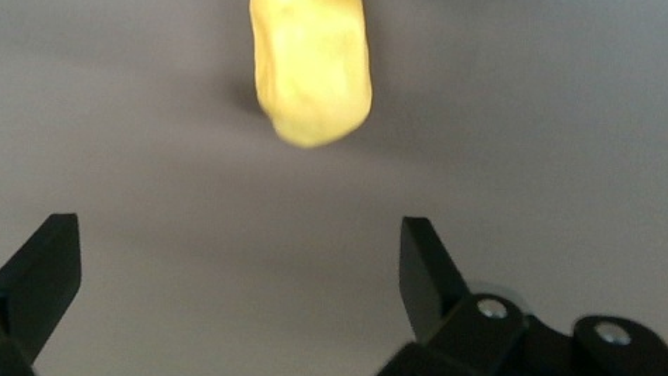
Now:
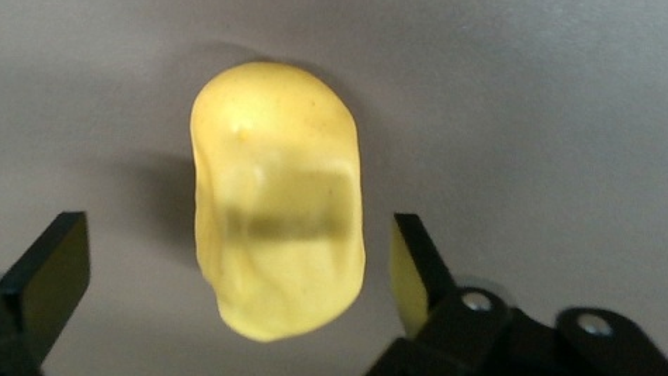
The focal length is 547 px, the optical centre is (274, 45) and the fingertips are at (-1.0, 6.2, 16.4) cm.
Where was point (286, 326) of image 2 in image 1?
[320, 134]
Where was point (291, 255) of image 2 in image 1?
[323, 84]
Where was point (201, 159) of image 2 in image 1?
[258, 25]
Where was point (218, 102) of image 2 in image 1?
out of view
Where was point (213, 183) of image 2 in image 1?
[268, 40]
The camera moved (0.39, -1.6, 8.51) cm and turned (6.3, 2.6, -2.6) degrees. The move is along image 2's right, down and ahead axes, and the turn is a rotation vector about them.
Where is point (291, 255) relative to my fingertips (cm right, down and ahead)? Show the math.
Match in image 1: (323, 84)
Lens distortion: small
Corrected for the turn = (323, 84) rotated by (-6.3, -2.6, 2.6) degrees = (295, 147)
Disparity in y = 147 - 255 = -108 px
Pixels from centre = 147 - 45 = 102 px
Depth = (focal length * move down - pixels from centre * move ahead) / disparity = (547 * (-1.6) - 102 * 8.51) / (-108) = (-875.2 - 868.02) / (-108) = -1743.22 / (-108) = 16.1 cm
Right of the camera = (x - centre x) * depth / focal length = (291 - 274) * 16.1 / 547 = 0.5 cm
Down from the camera = (y - centre y) * depth / focal length = (255 - 45) * 16.1 / 547 = 6.2 cm
Offset = (right, down, depth) - fingertips = (0.5, 6.2, 16.1) - (-1.0, 6.2, 16.4) = (1.5, 0.0, -0.3) cm
If I closed now, would that point be between the fingertips? yes
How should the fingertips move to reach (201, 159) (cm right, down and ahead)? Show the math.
Match in image 1: (258, 25)
Lens distortion: small
Corrected for the turn = (258, 25) rotated by (-6.3, -2.6, 2.6) degrees = (233, 84)
Disparity in y = 84 - 159 = -75 px
Pixels from centre = 84 - 45 = 39 px
Depth = (focal length * move down - pixels from centre * move ahead) / disparity = (547 * (-1.6) - 39 * 8.51) / (-75) = (-875.2 - 331.89) / (-75) = -1207.09 / (-75) = 16.1 cm
Right of the camera = (x - centre x) * depth / focal length = (201 - 274) * 16.1 / 547 = -2.1 cm
Down from the camera = (y - centre y) * depth / focal length = (159 - 45) * 16.1 / 547 = 3.4 cm
Offset = (right, down, depth) - fingertips = (-2.1, 3.4, 16.1) - (-1.0, 6.2, 16.4) = (-1.1, -2.8, -0.3) cm
If I closed now, would that point be between the fingertips? no
